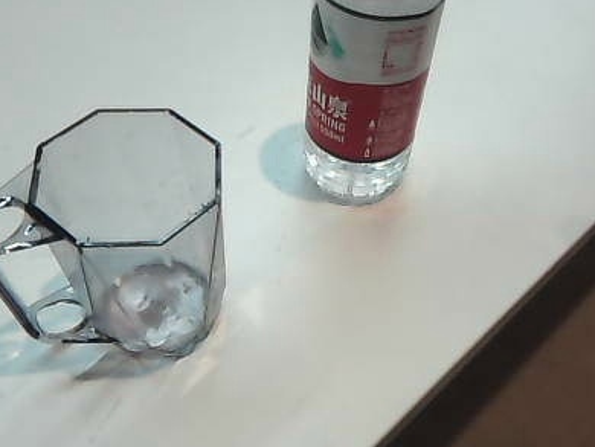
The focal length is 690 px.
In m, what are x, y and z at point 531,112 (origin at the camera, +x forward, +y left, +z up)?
(0.477, -0.158, 0.075)

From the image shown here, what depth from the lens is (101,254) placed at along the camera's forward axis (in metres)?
0.273

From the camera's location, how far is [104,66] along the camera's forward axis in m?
0.488

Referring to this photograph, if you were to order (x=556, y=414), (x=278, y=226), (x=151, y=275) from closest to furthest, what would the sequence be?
1. (x=151, y=275)
2. (x=278, y=226)
3. (x=556, y=414)

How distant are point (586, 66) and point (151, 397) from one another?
1.266 ft

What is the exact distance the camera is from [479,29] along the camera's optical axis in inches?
21.02

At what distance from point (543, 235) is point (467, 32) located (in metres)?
0.195

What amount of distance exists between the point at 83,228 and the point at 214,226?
69mm

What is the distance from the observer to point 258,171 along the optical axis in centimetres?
43.1

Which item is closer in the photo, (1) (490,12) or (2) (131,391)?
(2) (131,391)

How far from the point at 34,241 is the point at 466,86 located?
0.327 metres

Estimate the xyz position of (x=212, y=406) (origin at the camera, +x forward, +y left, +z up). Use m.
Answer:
(0.330, 0.041, -0.089)

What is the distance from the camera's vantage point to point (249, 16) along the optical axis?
0.533 metres

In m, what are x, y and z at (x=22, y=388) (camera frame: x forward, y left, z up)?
(0.332, 0.134, -0.080)

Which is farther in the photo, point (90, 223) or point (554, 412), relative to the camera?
point (554, 412)

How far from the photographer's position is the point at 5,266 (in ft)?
1.240

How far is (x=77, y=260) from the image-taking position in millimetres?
279

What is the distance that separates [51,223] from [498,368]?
44.21 inches

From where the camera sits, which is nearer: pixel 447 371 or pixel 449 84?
pixel 447 371

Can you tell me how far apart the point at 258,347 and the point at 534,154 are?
0.738 ft

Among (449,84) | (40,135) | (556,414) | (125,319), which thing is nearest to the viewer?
(125,319)

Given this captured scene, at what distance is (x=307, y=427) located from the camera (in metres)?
0.325

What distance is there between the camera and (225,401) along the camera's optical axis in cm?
33.2
